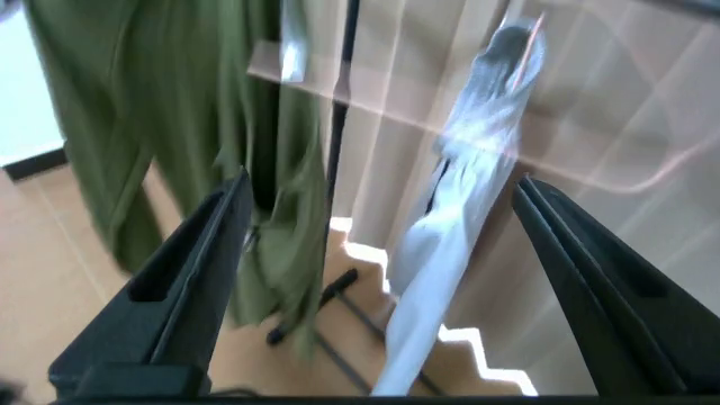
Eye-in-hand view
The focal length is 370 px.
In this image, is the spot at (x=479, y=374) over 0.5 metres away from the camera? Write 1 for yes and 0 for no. 1
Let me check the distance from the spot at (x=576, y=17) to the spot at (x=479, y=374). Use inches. 39.6 inches.
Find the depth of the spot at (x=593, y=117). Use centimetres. 62.1 centimetres.
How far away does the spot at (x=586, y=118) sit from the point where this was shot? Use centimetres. 62.9 centimetres.
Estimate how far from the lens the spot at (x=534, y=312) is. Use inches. 36.7 inches.
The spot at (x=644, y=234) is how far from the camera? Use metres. 0.657 metres.
